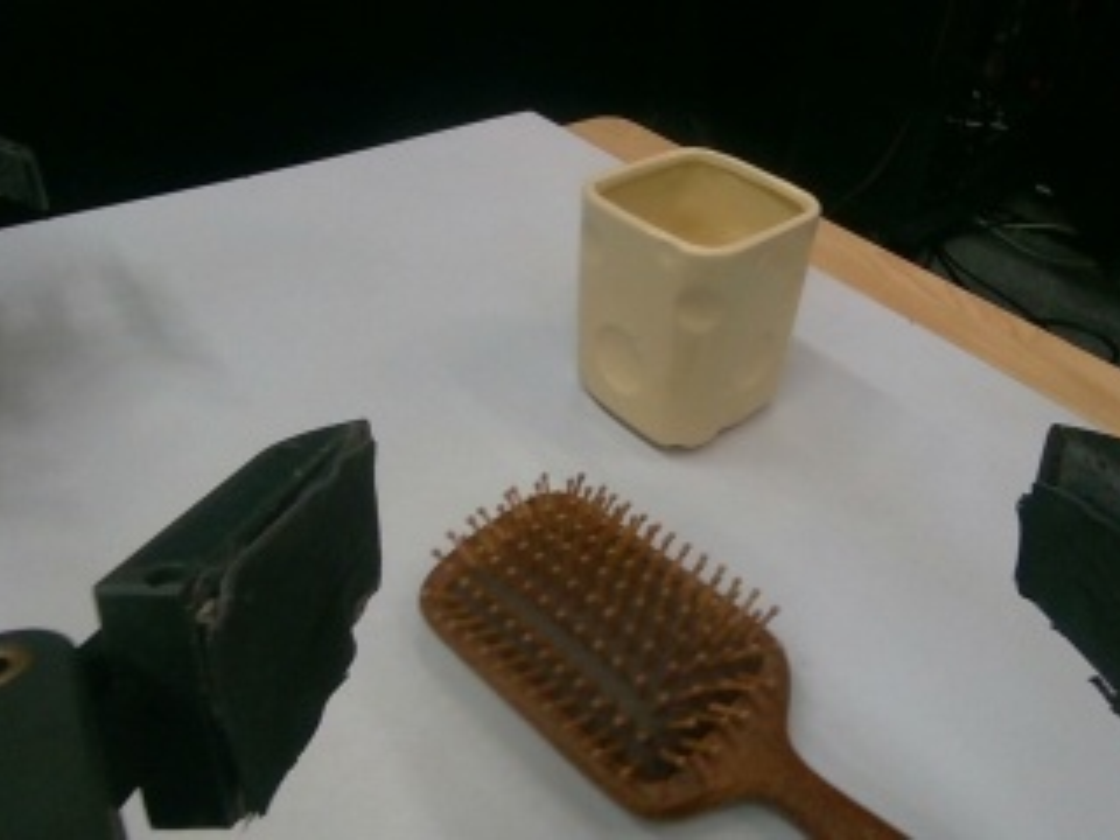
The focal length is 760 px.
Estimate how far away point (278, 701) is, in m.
0.070
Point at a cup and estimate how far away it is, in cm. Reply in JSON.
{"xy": [733, 292], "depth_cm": 30.0}
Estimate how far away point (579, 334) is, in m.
0.357
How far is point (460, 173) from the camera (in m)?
0.576
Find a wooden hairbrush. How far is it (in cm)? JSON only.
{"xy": [624, 649], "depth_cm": 24.5}
